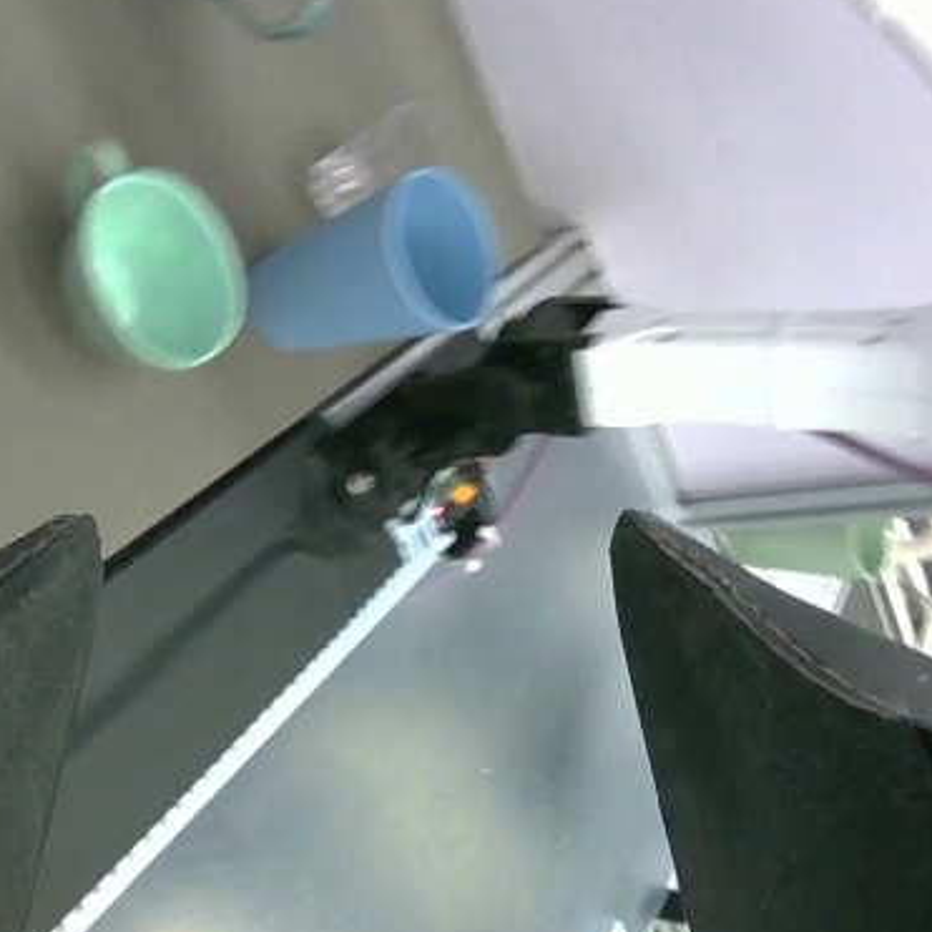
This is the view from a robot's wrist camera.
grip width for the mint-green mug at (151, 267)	8.9 cm
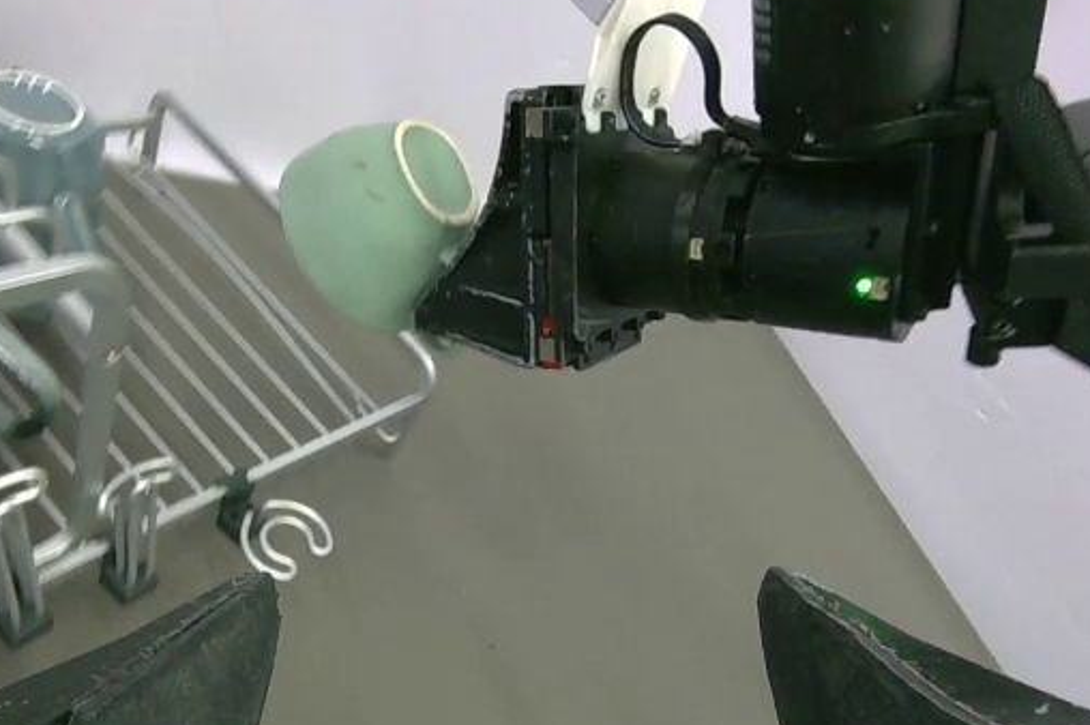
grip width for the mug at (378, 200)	8.0 cm
